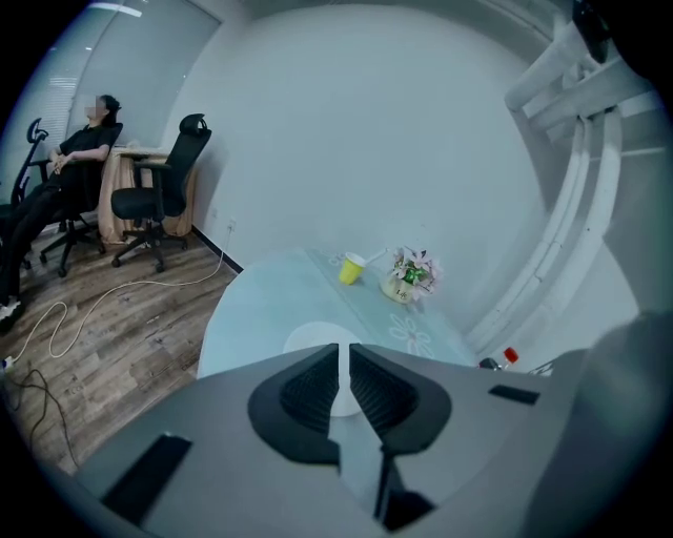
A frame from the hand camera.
**between the point at (308, 344) and the point at (208, 149) which is further from camera
Use a full sentence.**
Between the point at (208, 149) and the point at (308, 344), the one that lies farther from the camera is the point at (208, 149).

**how much further is the point at (414, 210) than the point at (361, 333) from the cam
(Unit: millimetres) Use a full sentence.**
The point at (414, 210) sits deeper in the scene than the point at (361, 333), by 450 millimeters.

**What is the distance between the camera and the point at (258, 212)? (Unit: millimetres) Use a full sentence.**
The z-distance from the camera to the point at (258, 212) is 1041 millimeters.

**Let me know the depth of the point at (303, 244). (Unit: millimetres) Use a full sentence.**
The point at (303, 244) lies at roughly 999 millimeters from the camera.

**How far is the point at (360, 124) from where the picture was taken? (Unit: millimetres) Tell me briefly.**
The camera depth at the point at (360, 124) is 700 millimeters.

**Taking depth into account, what's the distance between the point at (308, 344) and the point at (360, 124)? (Unit: millimetres) Use a full sentence.**
The real-world distance between the point at (308, 344) and the point at (360, 124) is approximately 1049 millimeters.

